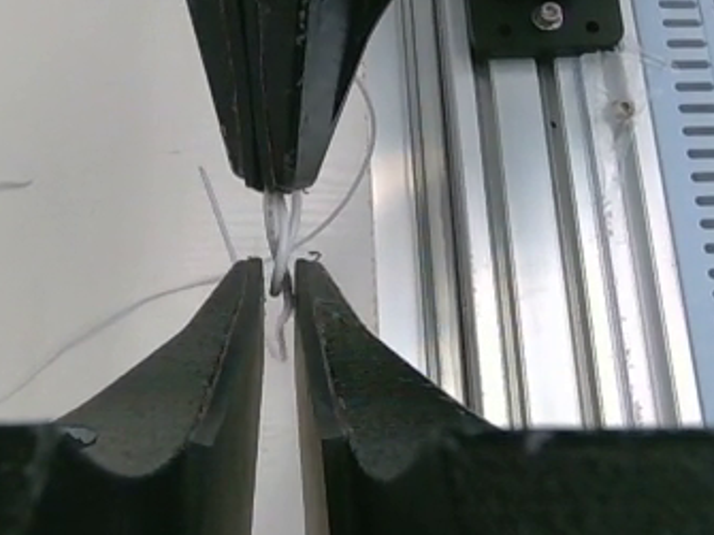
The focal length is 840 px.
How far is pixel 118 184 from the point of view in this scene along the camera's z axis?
0.366 meters

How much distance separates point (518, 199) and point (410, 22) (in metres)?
0.100

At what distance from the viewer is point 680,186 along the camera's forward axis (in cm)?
38.0

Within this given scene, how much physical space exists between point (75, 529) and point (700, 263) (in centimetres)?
36.5

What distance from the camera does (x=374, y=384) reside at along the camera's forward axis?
9.3cm

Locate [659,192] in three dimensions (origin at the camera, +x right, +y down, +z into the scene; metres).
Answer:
(0.133, -0.034, 0.379)

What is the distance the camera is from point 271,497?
339 millimetres

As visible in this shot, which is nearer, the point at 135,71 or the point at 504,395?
the point at 504,395

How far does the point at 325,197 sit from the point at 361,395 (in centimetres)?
28.6

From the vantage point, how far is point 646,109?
1.273ft

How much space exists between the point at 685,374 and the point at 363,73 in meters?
0.189

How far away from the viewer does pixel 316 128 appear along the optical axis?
13.6 centimetres

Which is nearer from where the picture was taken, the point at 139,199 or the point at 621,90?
the point at 139,199

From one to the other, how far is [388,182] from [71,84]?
0.155 meters

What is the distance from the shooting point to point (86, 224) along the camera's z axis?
0.361 metres

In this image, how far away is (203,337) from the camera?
10.6 cm

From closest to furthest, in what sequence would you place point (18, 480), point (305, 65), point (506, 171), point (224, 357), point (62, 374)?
point (18, 480) < point (224, 357) < point (305, 65) < point (62, 374) < point (506, 171)

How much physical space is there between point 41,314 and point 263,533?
0.424 ft

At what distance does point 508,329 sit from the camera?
0.362 m

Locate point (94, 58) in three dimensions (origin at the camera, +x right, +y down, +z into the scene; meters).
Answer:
(-0.124, -0.099, 0.380)

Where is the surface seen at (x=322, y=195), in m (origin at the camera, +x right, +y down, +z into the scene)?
(-0.016, -0.033, 0.372)

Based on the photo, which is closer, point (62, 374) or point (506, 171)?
point (62, 374)

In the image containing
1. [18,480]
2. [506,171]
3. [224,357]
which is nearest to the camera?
[18,480]
